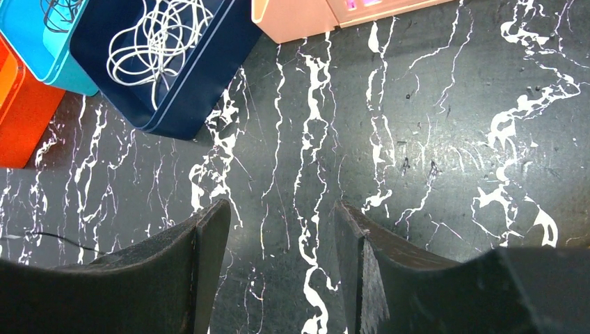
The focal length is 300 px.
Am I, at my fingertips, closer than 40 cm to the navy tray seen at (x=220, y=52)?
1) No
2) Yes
2

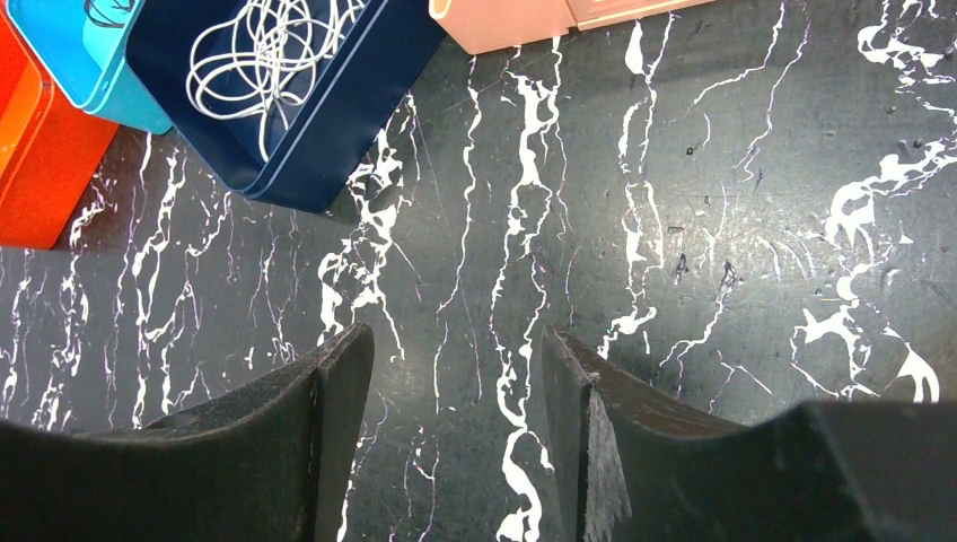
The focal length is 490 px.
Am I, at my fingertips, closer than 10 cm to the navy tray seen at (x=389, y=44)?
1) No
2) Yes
1

